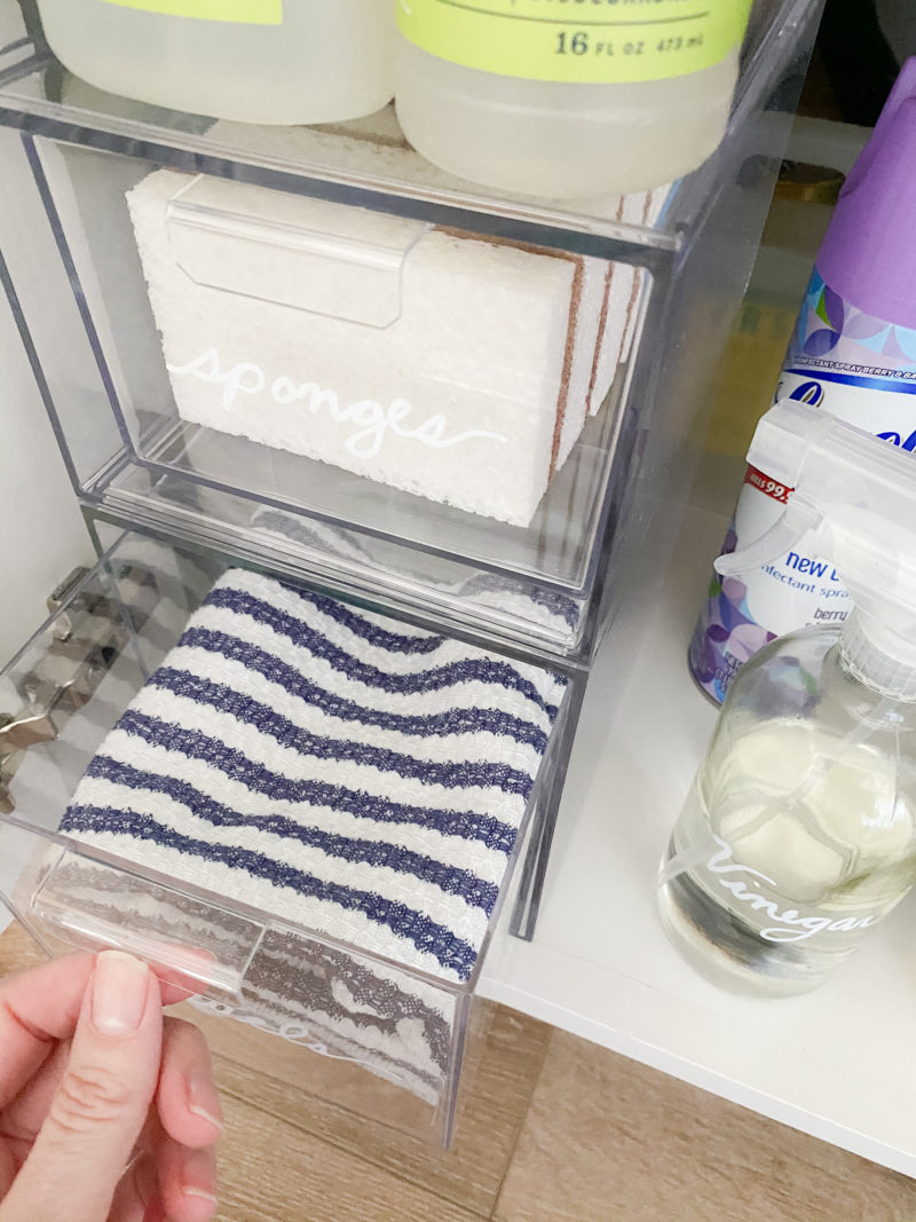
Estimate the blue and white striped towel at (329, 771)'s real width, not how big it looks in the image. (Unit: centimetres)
11.8cm
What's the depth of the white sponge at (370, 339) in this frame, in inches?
13.3in
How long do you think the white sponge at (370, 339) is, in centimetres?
11.3cm
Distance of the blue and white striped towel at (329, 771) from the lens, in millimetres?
410mm
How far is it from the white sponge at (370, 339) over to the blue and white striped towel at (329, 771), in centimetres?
13.4cm
